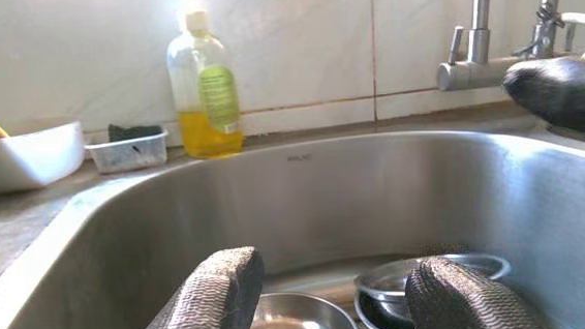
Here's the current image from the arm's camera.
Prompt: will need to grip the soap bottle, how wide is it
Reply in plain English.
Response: Best guess: 6.8 centimeters.

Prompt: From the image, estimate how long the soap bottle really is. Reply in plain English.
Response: Looks like 15.1 centimeters.

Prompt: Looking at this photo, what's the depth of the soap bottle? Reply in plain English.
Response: The soap bottle sits about 44.7 centimeters away.

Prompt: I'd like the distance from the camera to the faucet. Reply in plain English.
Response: I'd say 46.1 centimeters.

